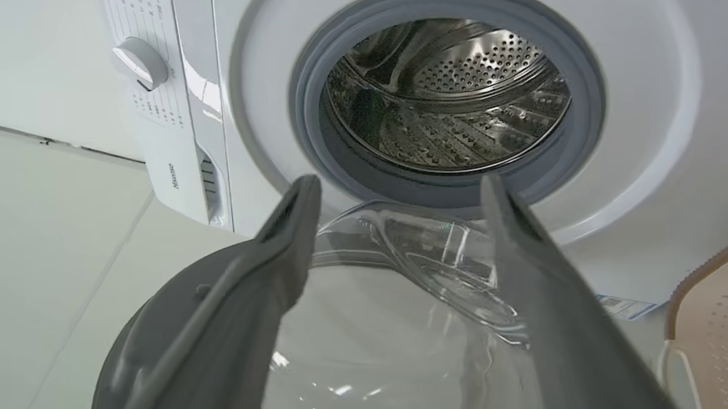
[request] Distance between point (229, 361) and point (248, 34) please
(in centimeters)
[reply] Approximately 39.0 centimeters
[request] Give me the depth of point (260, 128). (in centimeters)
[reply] Approximately 50.7 centimeters
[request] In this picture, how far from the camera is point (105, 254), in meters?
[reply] Approximately 1.271 meters
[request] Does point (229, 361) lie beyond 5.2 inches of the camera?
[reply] No
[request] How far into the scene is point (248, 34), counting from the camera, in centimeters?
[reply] Approximately 39.8 centimeters
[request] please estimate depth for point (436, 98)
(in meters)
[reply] Approximately 0.860 meters
